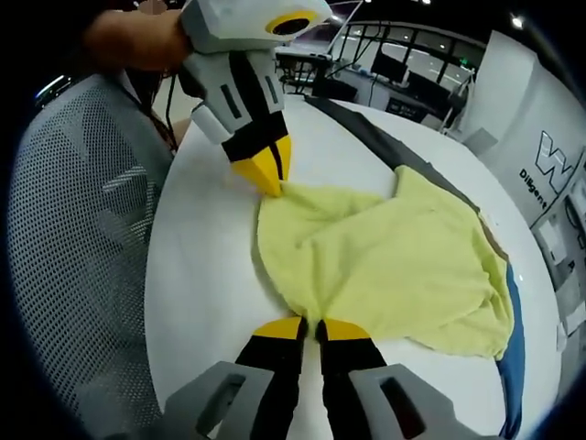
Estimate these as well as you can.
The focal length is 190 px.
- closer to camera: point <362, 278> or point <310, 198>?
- point <362, 278>
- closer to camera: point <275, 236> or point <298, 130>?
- point <275, 236>
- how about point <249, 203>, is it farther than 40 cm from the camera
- nope
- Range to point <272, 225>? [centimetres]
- ~15.7 cm
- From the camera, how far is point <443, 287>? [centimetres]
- ~13.7 cm
